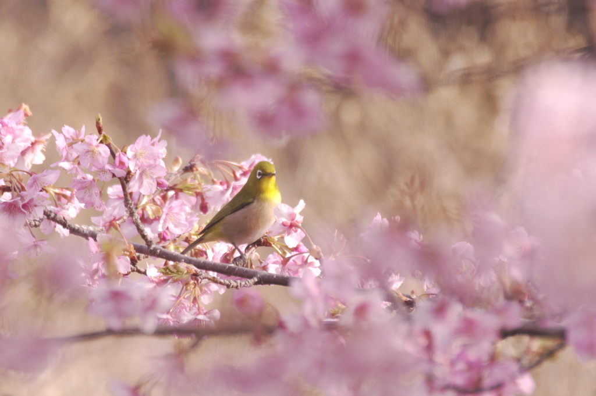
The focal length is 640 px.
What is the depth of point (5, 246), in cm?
41.0
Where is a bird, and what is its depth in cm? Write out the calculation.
Position in the image: (245, 212)
Opposite edges: (185, 253), (275, 167)
Size in the image = √((275 - 185)² + (253 - 167)²) = 124 px
Actual size ≈ 10.3 cm
Depth = focal length × actual size / size in the image = 640 × 10.3 / 124 = 53.2 cm
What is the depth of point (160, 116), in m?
0.40
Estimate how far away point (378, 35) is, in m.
0.34
